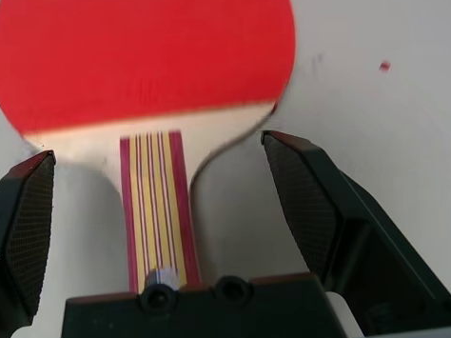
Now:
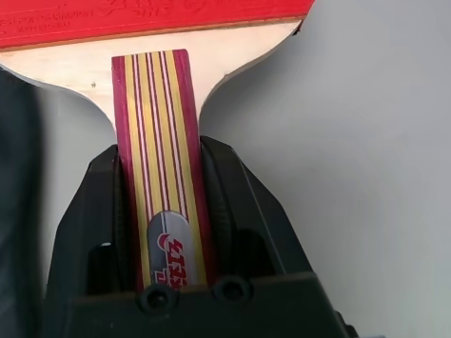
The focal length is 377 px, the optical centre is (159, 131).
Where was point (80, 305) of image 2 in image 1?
on the gripper
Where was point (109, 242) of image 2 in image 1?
on the gripper
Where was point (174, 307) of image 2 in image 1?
on the gripper
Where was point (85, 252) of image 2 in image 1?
on the gripper
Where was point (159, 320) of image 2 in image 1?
on the gripper
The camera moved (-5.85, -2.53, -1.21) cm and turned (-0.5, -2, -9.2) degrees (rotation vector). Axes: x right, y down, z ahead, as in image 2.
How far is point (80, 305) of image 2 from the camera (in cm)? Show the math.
Match in image 1: it moves with the camera, so can't triangulate
Depth by eye ≈ 6.5 cm
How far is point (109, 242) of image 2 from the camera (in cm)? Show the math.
Match in image 1: it moves with the camera, so can't triangulate
Depth by eye ≈ 8.3 cm
